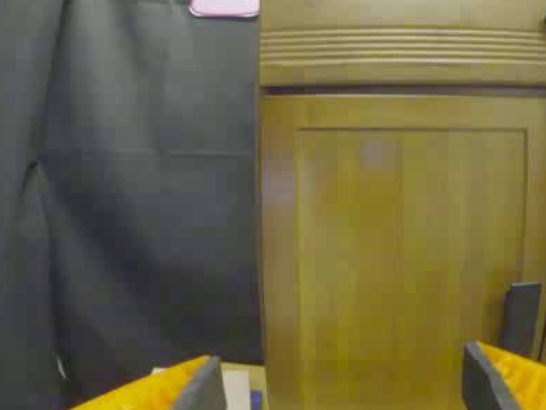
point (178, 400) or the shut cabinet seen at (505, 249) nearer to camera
point (178, 400)
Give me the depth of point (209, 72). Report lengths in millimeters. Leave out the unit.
972
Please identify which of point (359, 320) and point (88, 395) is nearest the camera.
point (359, 320)
